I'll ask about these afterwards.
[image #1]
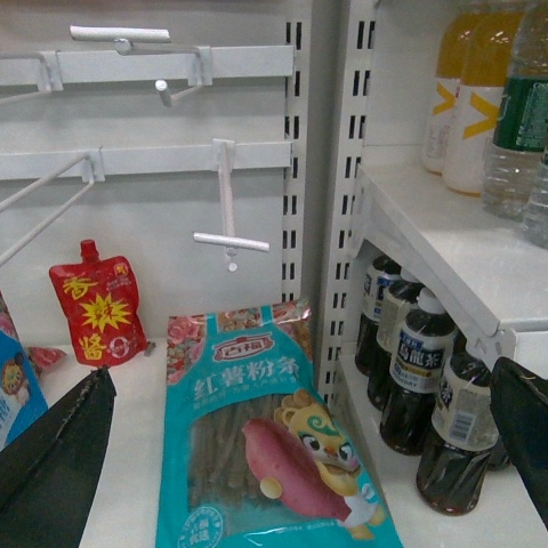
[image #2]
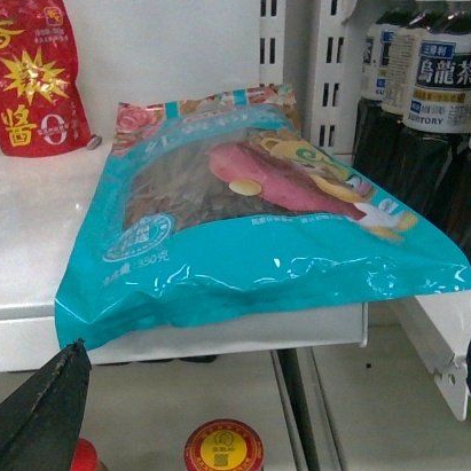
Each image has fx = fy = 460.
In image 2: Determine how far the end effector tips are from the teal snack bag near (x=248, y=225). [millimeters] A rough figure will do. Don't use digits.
One hundred forty-six millimetres.
